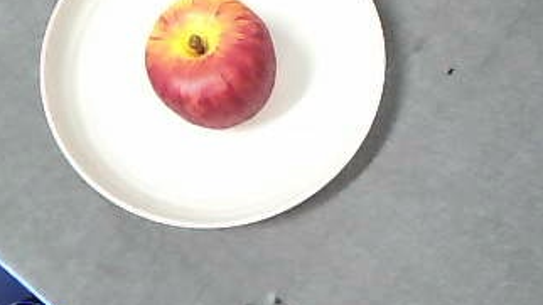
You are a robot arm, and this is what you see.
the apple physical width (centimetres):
7.4
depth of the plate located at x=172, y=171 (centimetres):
44.3
